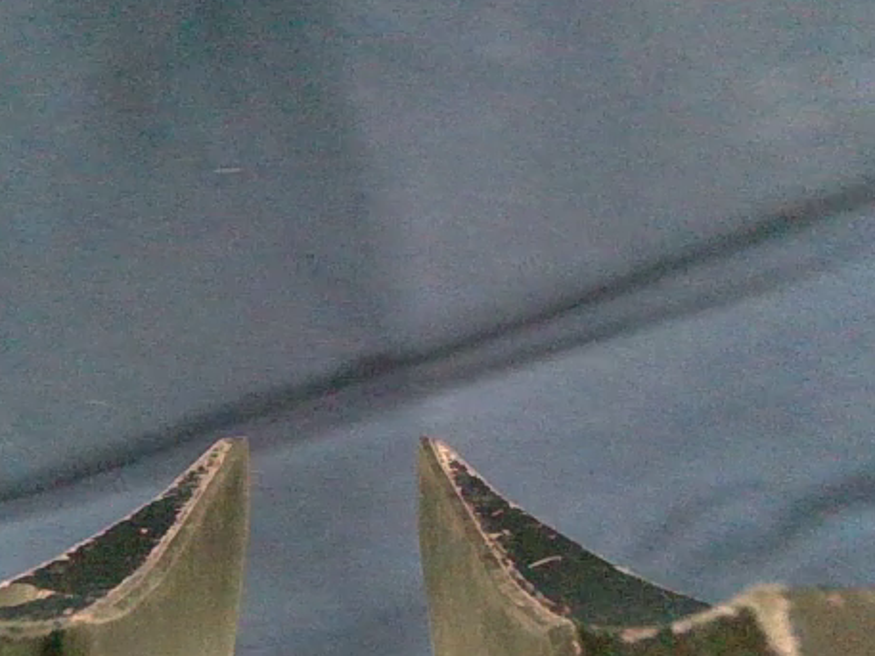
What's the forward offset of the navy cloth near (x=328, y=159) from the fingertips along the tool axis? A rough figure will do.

86 mm

